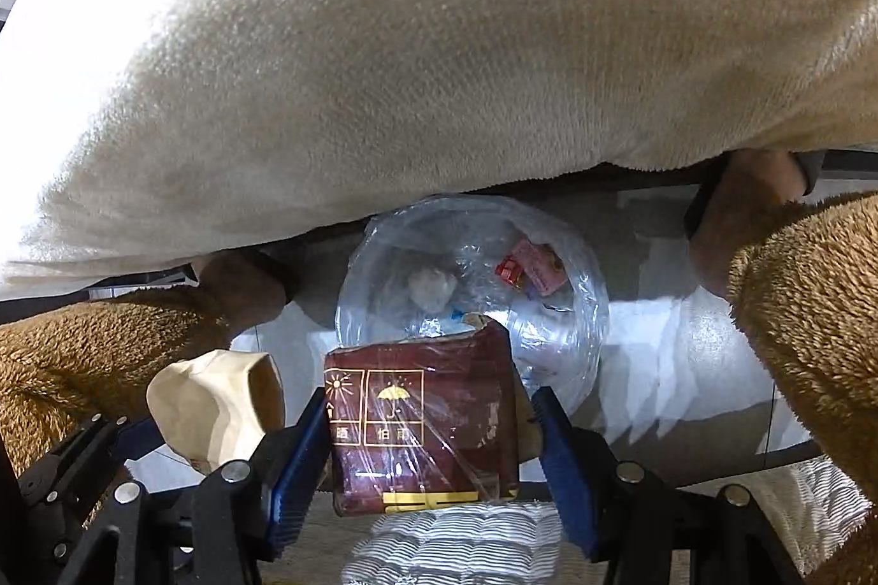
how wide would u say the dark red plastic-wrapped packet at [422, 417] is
5.1 cm
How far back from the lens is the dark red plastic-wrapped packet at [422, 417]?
10.0 cm
